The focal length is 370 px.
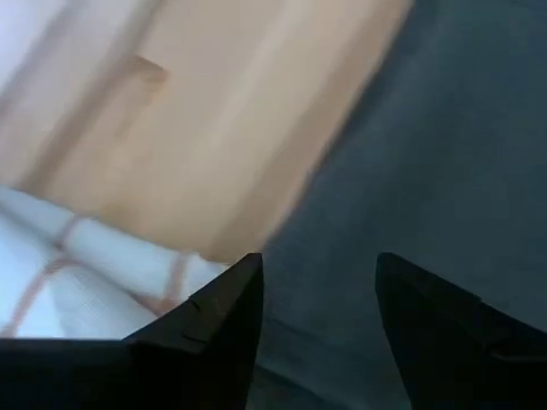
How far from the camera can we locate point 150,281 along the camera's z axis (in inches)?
6.05

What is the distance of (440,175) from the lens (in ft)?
0.526

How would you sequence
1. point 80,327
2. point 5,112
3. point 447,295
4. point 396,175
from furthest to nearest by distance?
point 5,112 → point 396,175 → point 80,327 → point 447,295

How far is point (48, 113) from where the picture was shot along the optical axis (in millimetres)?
206

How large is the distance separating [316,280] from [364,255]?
23 mm

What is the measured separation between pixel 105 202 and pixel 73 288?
62 mm

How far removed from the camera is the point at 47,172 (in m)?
0.198

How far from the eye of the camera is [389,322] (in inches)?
3.61

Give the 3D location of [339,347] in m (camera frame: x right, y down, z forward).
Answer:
(0.027, 0.058, 0.149)

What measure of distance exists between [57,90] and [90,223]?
9.0 cm

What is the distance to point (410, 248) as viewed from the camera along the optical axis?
0.511ft

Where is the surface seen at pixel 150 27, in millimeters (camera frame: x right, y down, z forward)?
(-69, -100, 208)

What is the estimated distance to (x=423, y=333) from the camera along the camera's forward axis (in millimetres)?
74

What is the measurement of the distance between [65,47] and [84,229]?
0.118m

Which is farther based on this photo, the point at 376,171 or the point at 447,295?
the point at 376,171

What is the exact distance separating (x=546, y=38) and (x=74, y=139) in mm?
239

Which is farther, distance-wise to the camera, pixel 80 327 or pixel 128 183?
pixel 128 183

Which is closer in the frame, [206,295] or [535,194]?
[206,295]

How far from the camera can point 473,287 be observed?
0.483 ft

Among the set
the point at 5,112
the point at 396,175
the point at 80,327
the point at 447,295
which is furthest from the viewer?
the point at 5,112

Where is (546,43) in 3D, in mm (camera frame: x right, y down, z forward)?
(125, -74, 167)

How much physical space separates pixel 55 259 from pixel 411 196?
15.0cm

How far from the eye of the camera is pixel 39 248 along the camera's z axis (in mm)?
150
